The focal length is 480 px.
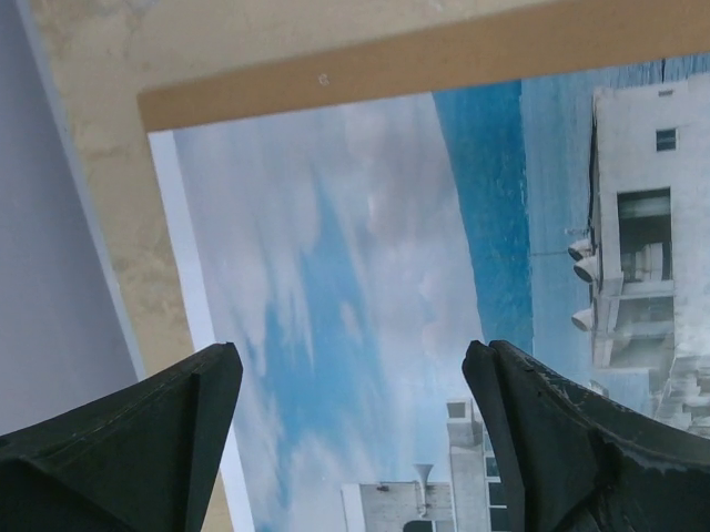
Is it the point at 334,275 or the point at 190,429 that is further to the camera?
the point at 334,275

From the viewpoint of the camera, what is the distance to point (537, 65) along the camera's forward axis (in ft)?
0.686

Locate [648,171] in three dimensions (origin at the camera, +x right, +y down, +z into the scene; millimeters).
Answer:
(132, -43, 205)

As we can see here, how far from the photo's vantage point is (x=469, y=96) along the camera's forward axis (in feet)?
0.708

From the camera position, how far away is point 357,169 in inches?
9.29

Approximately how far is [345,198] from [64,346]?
20.3 centimetres

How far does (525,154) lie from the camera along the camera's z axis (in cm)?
21.6

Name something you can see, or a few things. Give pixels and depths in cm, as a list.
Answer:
- brown backing board (463, 55): 21.6 cm

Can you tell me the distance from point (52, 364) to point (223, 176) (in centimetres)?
16.0

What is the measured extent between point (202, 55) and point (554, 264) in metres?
0.204

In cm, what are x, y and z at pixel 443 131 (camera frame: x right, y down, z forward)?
(4.2, -6.3, 22.2)

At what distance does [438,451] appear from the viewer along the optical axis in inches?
10.22

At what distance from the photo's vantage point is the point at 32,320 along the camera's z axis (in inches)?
11.32

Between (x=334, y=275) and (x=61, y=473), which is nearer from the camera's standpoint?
(x=61, y=473)

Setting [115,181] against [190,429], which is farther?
[115,181]

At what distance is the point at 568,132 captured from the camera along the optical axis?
0.210 m

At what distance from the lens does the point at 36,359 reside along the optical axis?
0.286 m

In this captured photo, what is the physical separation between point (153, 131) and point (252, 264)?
88mm
